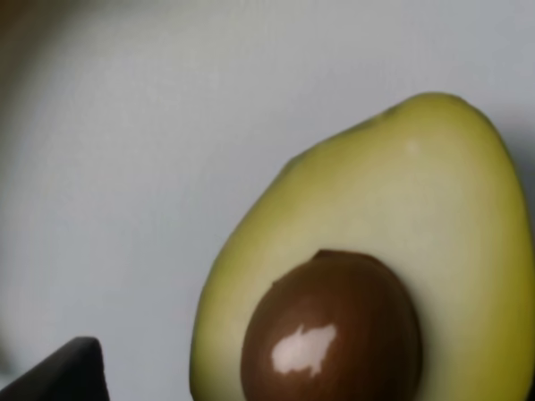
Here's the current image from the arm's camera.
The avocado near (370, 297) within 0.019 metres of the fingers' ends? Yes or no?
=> No
